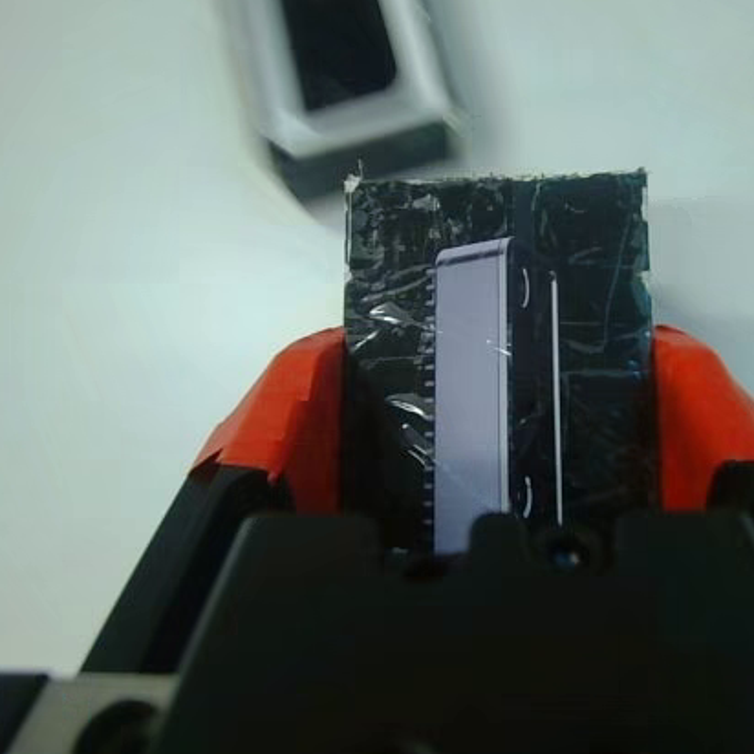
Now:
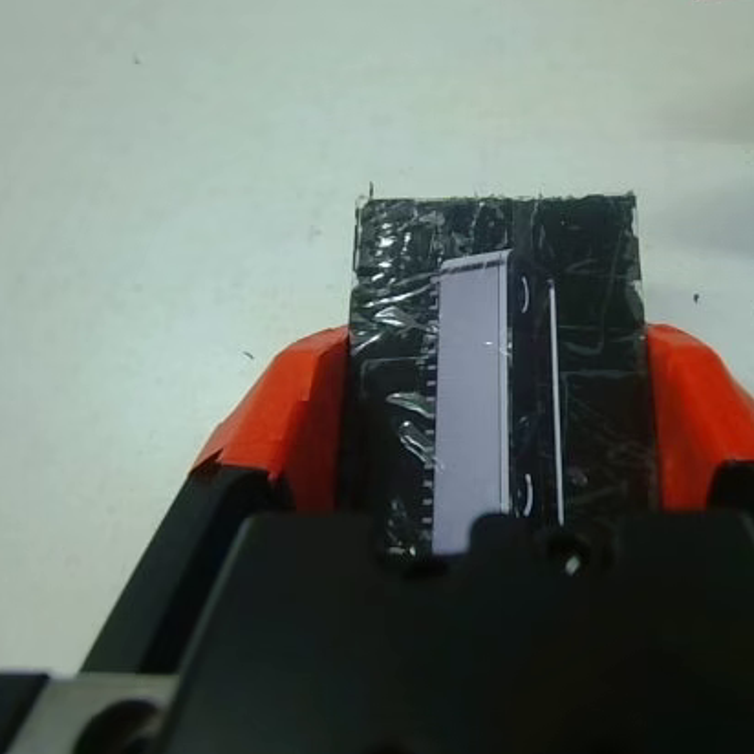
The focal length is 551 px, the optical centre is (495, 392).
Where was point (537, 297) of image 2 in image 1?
moved
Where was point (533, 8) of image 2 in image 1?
out of view
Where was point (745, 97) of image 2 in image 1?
out of view
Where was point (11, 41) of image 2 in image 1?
out of view
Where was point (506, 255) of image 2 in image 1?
moved
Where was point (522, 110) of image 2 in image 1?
out of view
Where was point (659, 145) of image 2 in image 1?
out of view
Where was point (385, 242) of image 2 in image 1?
moved
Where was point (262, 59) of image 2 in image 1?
out of view
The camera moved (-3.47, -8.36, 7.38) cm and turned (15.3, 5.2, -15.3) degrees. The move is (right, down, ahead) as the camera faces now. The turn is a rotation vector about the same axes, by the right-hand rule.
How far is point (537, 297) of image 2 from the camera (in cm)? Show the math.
In image 1: it moved, so can't triangulate
Estimated depth ~ 11.1 cm
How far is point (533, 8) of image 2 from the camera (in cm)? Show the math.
In image 1: out of view, so can't triangulate
Estimated depth ~ 21.8 cm
